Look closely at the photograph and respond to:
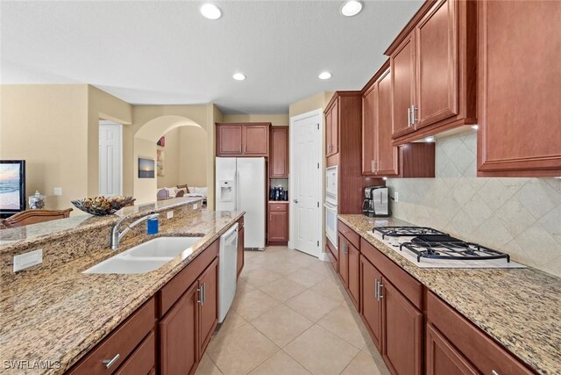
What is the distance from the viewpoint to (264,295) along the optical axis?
260cm

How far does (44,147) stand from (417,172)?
5.14 meters

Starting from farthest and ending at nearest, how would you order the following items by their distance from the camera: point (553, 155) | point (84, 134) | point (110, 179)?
point (110, 179), point (84, 134), point (553, 155)

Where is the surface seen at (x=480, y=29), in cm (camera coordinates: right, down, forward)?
(92, -72, 104)

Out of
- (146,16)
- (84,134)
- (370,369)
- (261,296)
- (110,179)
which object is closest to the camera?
(370,369)

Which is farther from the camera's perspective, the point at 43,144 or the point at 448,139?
the point at 43,144

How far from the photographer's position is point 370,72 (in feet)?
10.1

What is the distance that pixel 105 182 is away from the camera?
4.58 m

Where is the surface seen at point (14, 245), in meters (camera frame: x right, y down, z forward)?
(-1.15, 0.25, 0.99)

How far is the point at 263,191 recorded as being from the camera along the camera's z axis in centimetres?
430

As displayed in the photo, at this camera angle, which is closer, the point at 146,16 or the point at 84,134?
the point at 146,16

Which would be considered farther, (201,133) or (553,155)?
(201,133)

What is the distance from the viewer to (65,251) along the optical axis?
1.21 m

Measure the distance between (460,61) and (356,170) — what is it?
1734 millimetres

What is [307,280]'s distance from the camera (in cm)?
298

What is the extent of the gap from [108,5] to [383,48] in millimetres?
2650

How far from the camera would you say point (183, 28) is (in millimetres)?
2178

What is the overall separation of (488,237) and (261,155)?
12.1 feet

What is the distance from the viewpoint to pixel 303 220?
162 inches

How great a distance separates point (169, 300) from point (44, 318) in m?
0.45

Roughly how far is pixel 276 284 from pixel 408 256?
1956 millimetres

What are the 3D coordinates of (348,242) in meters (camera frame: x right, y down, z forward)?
(0.70, 0.57, 2.35)

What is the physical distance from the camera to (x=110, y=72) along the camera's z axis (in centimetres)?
310
